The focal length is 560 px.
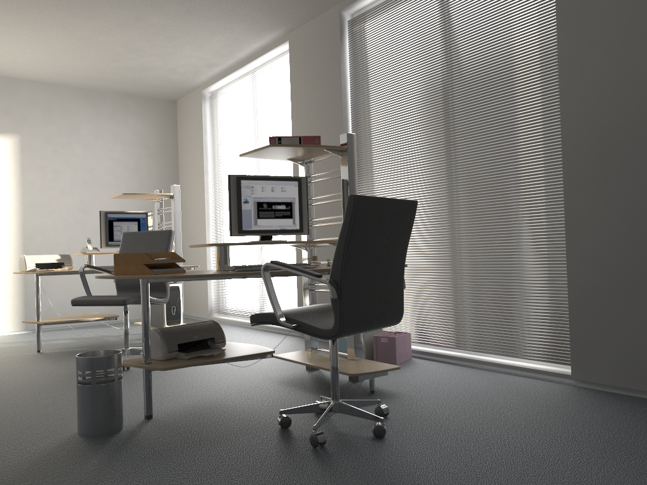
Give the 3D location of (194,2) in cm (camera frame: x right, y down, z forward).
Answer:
(-110, -205, 478)

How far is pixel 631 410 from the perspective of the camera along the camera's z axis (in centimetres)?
271

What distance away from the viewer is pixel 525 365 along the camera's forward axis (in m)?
3.57

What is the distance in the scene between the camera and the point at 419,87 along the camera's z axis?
427 centimetres

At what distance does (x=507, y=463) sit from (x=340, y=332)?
79 cm

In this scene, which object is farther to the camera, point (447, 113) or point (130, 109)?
point (130, 109)

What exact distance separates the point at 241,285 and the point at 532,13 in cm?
427

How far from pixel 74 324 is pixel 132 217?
2.03m

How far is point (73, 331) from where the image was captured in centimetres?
653

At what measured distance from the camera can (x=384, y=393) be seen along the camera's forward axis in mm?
3204

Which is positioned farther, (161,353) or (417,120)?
(417,120)

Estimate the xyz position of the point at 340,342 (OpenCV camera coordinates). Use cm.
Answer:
(13, 79, 442)

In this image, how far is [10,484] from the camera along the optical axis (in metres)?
2.07

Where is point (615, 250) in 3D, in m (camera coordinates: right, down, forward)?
(1.59, 0.04, 3.05)

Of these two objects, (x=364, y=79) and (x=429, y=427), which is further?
(x=364, y=79)

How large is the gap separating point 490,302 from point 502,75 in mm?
1510

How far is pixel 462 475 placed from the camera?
6.57 ft

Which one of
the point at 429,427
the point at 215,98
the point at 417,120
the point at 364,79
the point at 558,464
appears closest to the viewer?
the point at 558,464

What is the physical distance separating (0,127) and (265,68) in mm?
3181

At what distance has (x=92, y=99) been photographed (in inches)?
280

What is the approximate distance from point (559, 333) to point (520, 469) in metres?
1.55

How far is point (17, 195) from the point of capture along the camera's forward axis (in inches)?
258

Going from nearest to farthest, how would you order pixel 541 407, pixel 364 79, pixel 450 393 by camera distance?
1. pixel 541 407
2. pixel 450 393
3. pixel 364 79
